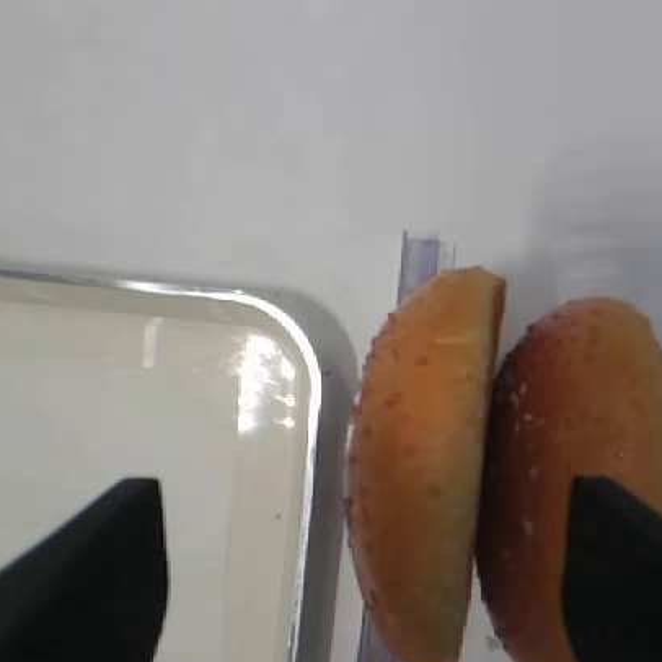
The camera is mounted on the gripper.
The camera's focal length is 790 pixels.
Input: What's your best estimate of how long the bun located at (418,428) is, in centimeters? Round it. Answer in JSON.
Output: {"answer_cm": 8}
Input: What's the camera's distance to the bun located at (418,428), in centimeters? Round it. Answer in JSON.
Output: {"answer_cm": 15}
